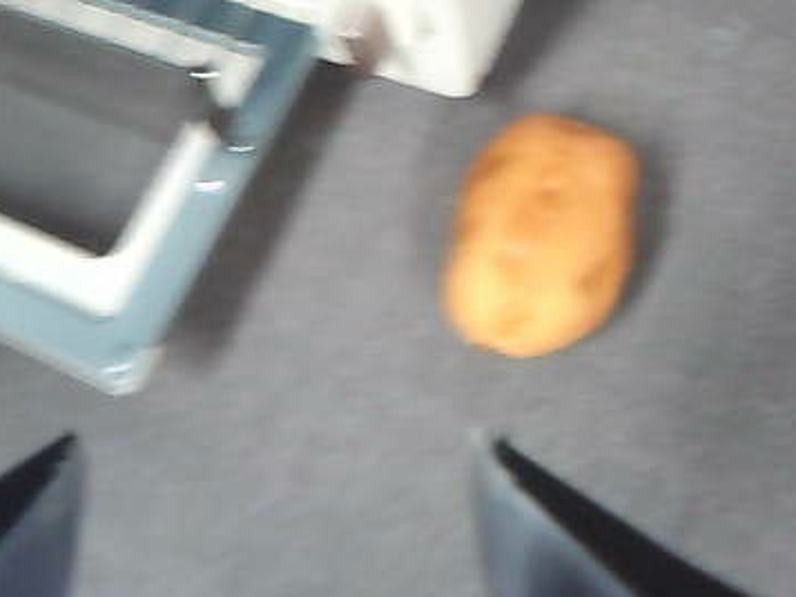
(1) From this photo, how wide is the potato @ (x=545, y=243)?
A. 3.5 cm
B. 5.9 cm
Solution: B.
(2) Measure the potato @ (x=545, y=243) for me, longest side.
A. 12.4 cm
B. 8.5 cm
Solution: B.
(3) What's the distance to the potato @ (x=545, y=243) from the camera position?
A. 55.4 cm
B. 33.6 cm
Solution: B.
